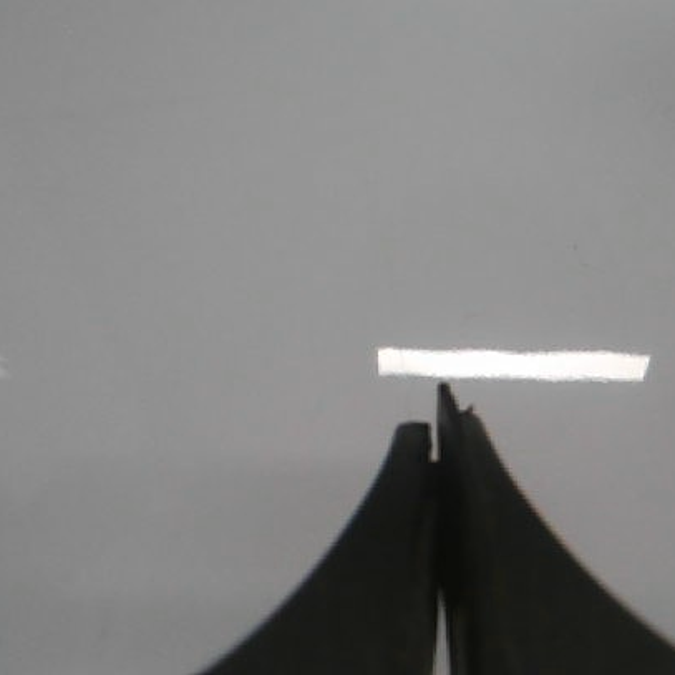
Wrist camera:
<question>Could you tell me how far to the left or right the board at [151, 178] is from the fingers in centimetres?</question>
<answer>left: 12.6 centimetres</answer>
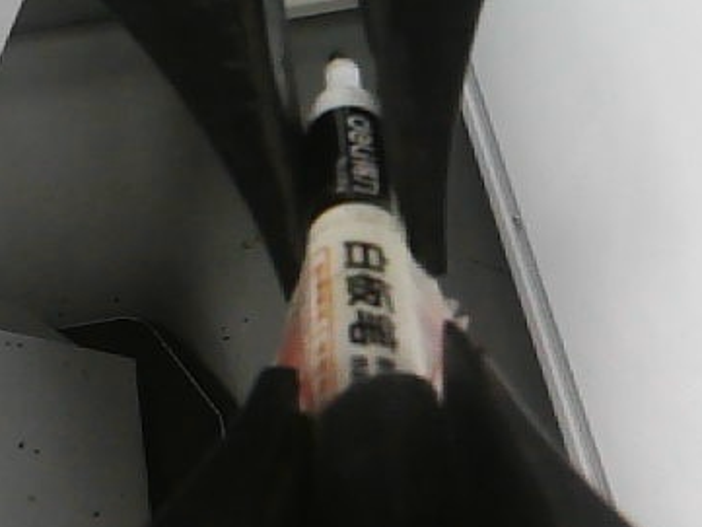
<question>Could you tell me how far to the left or right the marker at [354, 296] is from the fingers in centimetres?</question>
<answer>left: 0.4 centimetres</answer>
